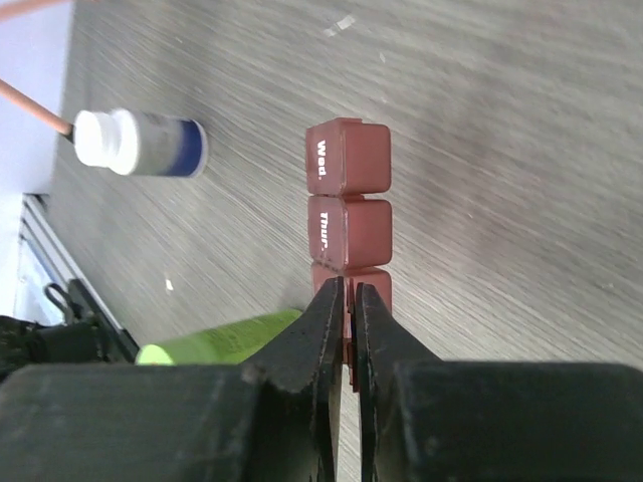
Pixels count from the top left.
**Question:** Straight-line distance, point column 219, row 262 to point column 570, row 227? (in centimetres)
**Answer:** 27.7 centimeters

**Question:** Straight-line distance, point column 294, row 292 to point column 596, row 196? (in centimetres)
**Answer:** 20.5 centimeters

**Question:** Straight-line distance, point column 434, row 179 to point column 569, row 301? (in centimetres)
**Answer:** 9.3 centimeters

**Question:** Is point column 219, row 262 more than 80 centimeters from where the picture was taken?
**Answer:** no

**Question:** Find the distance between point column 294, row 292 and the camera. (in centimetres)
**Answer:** 32.0 centimeters

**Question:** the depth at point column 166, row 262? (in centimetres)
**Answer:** 44.1 centimeters

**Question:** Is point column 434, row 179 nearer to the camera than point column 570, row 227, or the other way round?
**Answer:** point column 570, row 227

